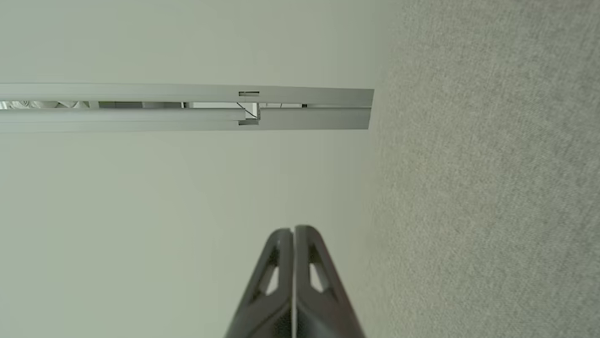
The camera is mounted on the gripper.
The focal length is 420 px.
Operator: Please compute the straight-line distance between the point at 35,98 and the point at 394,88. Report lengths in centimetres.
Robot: Roughly 61.1cm.
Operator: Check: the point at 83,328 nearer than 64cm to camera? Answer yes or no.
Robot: no
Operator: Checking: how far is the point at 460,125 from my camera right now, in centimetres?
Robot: Roughly 25.2cm from the viewpoint.
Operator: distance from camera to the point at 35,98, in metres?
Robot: Its depth is about 0.676m.
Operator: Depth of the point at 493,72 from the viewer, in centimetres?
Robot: I'd say 22.4cm.
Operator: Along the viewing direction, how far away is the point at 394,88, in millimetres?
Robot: It's about 357mm away.
